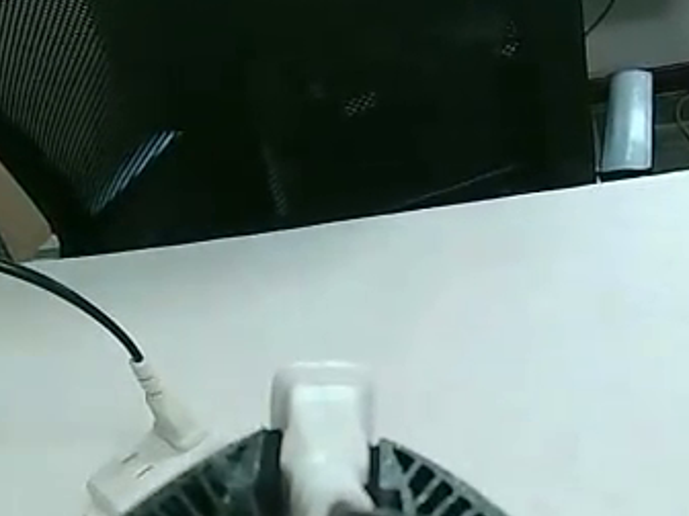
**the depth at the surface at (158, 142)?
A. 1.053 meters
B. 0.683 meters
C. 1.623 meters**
B.

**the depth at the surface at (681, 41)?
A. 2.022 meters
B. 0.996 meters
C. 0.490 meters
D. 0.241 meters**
A.

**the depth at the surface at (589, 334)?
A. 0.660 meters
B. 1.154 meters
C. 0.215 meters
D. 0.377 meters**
D.

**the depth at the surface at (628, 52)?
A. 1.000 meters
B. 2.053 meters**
B.

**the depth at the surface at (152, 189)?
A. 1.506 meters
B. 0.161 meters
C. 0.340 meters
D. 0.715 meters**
D.

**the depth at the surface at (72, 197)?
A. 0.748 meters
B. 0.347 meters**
A.

